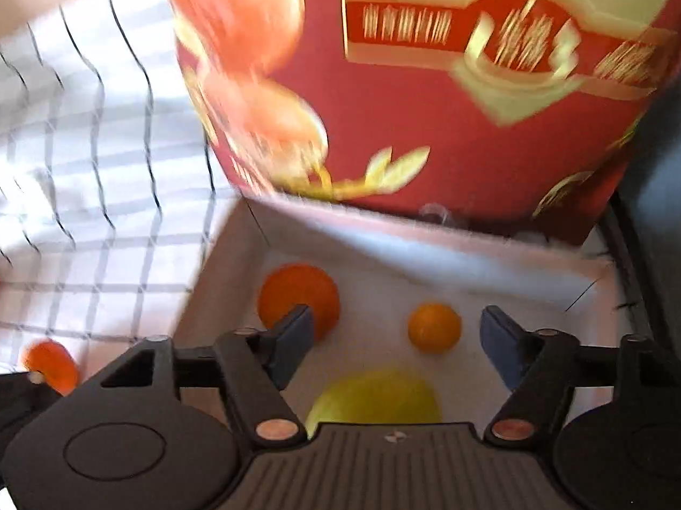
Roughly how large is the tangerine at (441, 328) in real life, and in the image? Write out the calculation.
Real span ≈ 2.9 cm
Endpoints: (407, 328), (461, 328)
Apparent span = 461 − 407 = 54 px
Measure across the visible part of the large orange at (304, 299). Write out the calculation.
Real span ≈ 4.4 cm
Endpoints: (261, 289), (340, 309)
Apparent span = √((340 − 261)² + (309 − 289)²) = 81 px
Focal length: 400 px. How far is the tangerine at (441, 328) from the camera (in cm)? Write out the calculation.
Depth = focal length × real span ÷ apparent span = 400 × 2.9 ÷ 54 = 21.5 cm
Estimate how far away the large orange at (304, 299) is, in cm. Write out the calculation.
Depth = focal length × real span ÷ apparent span = 400 × 4.4 ÷ 81 = 21.7 cm
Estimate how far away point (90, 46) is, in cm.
21.4
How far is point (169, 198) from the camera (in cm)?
27.3
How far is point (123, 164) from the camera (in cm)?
24.9
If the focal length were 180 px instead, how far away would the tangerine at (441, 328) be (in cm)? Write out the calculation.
Depth = focal length × real span ÷ apparent span = 180 × 2.9 ÷ 54 = 9.7 cm
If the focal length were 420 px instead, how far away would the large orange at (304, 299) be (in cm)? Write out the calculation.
Depth = focal length × real span ÷ apparent span = 420 × 4.4 ÷ 81 = 22.8 cm
